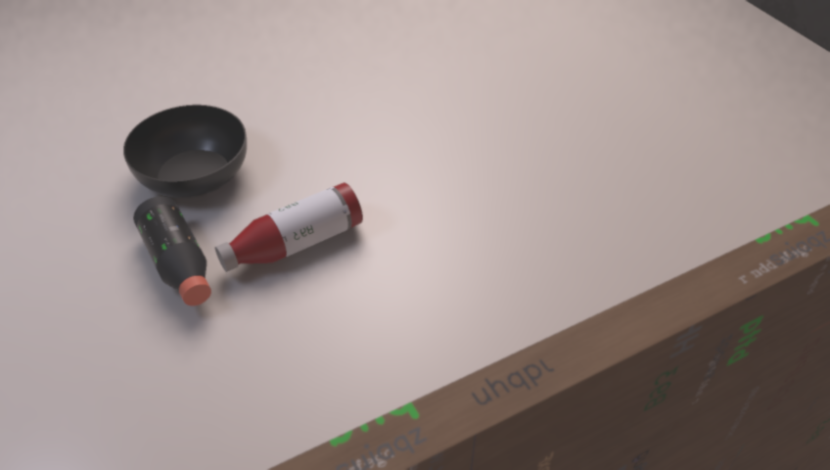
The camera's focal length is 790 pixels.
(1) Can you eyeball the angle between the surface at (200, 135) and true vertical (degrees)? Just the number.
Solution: 43
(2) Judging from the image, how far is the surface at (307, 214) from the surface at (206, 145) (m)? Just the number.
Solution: 0.231
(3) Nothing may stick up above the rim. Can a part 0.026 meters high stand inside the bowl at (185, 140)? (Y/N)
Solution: Y
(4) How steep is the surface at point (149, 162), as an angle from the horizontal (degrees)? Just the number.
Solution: 44
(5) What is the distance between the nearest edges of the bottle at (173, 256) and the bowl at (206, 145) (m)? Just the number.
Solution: 0.016
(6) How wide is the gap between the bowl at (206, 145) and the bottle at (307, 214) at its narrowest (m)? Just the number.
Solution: 0.081
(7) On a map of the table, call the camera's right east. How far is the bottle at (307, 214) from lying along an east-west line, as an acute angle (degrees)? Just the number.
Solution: 33
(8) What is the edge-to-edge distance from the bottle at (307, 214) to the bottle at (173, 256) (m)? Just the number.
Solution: 0.013
